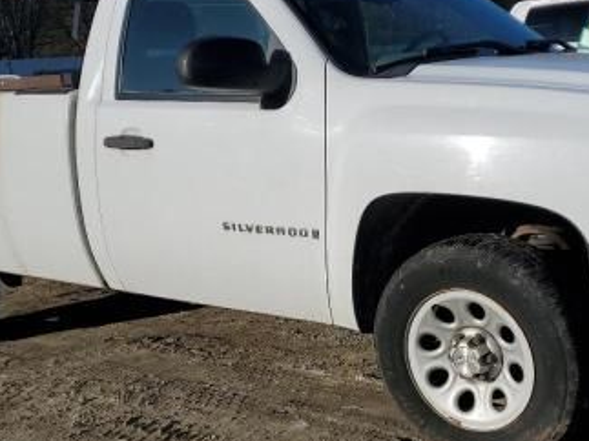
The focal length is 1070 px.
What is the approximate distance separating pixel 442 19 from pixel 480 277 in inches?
61.4

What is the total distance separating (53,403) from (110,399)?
0.86 ft

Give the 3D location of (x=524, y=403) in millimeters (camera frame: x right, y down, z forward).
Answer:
(806, 642, 3698)

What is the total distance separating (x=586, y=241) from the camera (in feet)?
11.3

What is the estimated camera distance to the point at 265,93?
419 centimetres

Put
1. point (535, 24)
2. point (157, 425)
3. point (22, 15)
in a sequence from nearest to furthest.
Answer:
point (157, 425) < point (535, 24) < point (22, 15)

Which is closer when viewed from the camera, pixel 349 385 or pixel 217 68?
pixel 217 68

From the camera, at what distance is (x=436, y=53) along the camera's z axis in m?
4.42

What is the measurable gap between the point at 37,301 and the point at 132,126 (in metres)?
2.79

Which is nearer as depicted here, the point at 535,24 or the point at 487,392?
the point at 487,392

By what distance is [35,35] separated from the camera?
3485cm

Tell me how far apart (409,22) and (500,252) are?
138 centimetres

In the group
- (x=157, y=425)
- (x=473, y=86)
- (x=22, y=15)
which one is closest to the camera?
(x=473, y=86)

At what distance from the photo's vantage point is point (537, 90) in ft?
11.8

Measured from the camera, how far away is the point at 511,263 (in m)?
3.62

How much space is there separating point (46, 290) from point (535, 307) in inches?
181

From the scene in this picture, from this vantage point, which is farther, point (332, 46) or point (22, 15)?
point (22, 15)

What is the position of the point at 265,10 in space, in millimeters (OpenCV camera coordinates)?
(-117, -856, 4398)

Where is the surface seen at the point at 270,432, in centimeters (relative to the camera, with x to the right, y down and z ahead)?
(-10, 88, 438)

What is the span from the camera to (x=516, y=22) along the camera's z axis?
5101mm

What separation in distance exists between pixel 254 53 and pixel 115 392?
185cm

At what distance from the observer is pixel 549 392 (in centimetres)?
360

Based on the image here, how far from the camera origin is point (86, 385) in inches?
204
